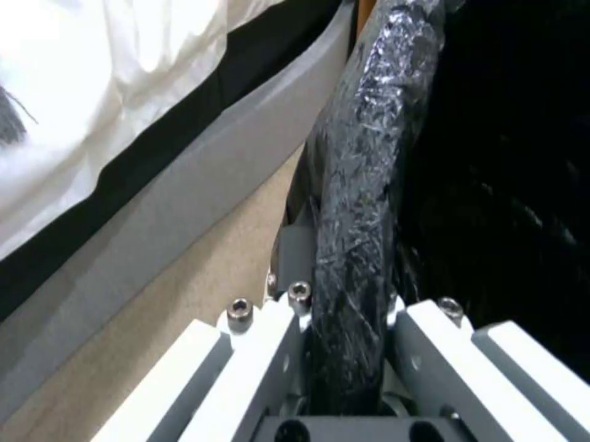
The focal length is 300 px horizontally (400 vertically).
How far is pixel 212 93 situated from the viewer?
627 millimetres

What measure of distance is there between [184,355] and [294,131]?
0.830 meters

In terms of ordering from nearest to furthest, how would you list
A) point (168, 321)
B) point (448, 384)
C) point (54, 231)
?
point (448, 384) < point (54, 231) < point (168, 321)

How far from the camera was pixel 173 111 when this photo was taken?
54.6cm

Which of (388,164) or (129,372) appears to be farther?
(129,372)

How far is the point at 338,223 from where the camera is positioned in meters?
0.088

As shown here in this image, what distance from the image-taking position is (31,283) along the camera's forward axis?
15.78 inches

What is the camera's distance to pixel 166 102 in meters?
0.476

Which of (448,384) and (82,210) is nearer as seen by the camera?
(448,384)

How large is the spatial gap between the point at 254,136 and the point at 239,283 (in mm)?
278

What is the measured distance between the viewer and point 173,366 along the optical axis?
0.232 feet

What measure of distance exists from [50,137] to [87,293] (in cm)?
27.7

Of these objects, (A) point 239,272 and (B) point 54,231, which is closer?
(B) point 54,231

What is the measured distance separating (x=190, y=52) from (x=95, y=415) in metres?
0.471

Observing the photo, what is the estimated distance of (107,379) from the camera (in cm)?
52.6

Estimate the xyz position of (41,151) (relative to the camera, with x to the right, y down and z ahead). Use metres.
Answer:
(-0.274, -0.055, 0.321)

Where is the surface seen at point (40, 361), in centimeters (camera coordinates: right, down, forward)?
(-42.7, 17.8, 49.8)

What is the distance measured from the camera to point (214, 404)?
0.062 meters

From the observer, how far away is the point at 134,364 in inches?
21.28

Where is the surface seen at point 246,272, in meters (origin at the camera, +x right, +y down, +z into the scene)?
(-0.108, 0.086, 0.658)

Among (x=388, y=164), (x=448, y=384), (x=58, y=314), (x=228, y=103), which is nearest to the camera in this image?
(x=448, y=384)

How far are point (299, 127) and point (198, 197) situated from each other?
360 mm

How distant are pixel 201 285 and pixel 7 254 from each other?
335 millimetres
